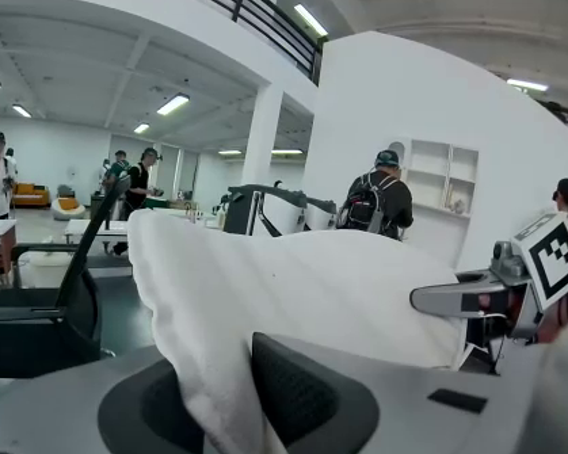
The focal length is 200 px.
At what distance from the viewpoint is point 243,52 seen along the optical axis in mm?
1782

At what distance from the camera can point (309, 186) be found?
2925 mm

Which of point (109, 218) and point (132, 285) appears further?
point (132, 285)

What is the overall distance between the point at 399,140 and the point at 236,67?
6.205ft

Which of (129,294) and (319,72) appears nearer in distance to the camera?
(129,294)

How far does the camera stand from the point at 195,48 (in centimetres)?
151.0

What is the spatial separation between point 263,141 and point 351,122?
117.6 centimetres

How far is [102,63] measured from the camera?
159.9cm

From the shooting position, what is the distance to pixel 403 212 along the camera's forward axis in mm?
1489

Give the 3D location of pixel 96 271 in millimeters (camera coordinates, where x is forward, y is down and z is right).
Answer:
(1544, 475, -1919)

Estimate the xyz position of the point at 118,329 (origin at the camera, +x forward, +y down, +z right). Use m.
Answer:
(0.957, 0.686, -1.035)

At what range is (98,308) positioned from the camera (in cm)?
54.9

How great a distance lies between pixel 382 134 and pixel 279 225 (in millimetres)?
1662

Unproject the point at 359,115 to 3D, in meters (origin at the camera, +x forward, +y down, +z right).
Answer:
(2.450, -1.378, 0.998)

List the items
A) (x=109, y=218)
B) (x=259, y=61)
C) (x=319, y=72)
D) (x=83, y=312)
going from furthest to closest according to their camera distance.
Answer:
1. (x=319, y=72)
2. (x=259, y=61)
3. (x=109, y=218)
4. (x=83, y=312)

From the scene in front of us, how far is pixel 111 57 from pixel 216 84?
1.57 m

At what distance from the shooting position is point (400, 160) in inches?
83.19

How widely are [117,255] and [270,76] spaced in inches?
104.46

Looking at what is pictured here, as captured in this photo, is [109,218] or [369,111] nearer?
[109,218]

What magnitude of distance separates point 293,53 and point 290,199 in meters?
2.46

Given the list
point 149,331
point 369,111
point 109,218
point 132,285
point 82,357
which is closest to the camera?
point 82,357

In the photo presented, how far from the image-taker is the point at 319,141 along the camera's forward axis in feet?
9.38

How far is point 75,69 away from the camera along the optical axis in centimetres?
166.4
